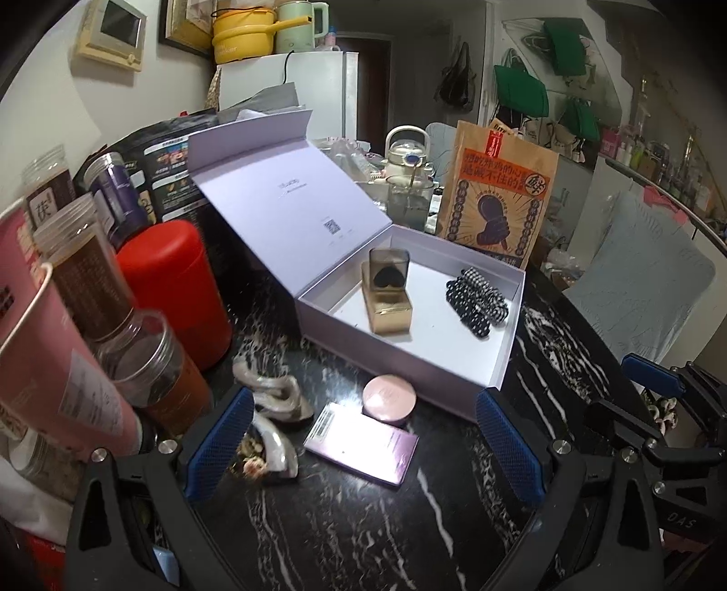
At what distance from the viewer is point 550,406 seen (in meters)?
0.254

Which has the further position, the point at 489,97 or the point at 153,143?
the point at 489,97

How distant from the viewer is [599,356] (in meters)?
0.304

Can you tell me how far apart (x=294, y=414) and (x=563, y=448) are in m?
0.219

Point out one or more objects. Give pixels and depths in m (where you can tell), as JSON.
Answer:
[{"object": "purple flat pack", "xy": [362, 443], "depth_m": 0.220}, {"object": "pink carton", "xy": [49, 354]}, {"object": "red canister", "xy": [176, 286], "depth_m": 0.210}, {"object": "pink round compact", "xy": [389, 401], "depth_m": 0.246}, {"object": "dark lid", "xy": [389, 270], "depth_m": 0.304}, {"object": "grey cushion", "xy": [637, 290]}]

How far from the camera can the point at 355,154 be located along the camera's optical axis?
1.602 feet

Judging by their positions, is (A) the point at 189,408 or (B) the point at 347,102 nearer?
(A) the point at 189,408

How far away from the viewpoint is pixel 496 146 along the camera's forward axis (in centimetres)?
29.6

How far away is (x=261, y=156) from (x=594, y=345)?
0.576 meters

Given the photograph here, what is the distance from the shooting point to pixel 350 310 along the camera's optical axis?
1.178 ft

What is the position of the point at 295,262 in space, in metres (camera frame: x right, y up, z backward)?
(-0.076, 0.051, -0.305)

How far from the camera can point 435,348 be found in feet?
1.037

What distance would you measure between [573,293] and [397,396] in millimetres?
836

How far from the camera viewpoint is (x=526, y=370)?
0.294m

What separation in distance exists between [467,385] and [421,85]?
316.6 centimetres

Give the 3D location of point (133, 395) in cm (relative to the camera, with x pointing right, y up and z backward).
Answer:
(-17.8, -6.8, -15.4)

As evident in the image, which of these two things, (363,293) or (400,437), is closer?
(400,437)

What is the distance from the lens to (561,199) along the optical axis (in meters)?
1.704
